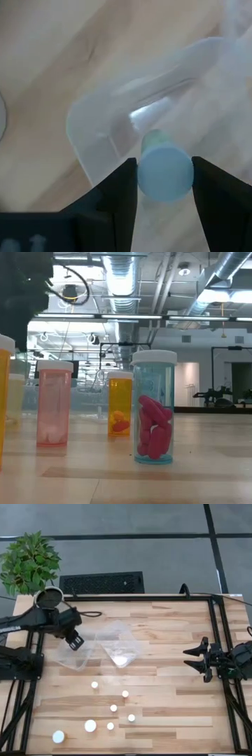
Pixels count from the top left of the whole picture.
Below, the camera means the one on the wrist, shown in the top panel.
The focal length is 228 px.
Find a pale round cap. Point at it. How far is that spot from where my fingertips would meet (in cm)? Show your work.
Where the fingertips would meet: pixel (163, 167), depth: about 11.0 cm
Pale round cap: pixel (164, 172), depth: about 9.1 cm
Forward = object depth - fingertip depth = 9.1 - 11.0 = -1.9 cm
Right of the fingertips: about -0.1 cm
Down from the fingertips: about -0.1 cm
Distance = sqrt(forward^2 + right^2 + down^2) = sqrt((-1.9)^2 + (-0.1)^2 + (-0.1)^2) = 1.9 cm
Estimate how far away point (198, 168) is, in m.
0.092
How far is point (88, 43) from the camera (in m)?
0.239
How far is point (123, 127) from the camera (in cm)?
23.9
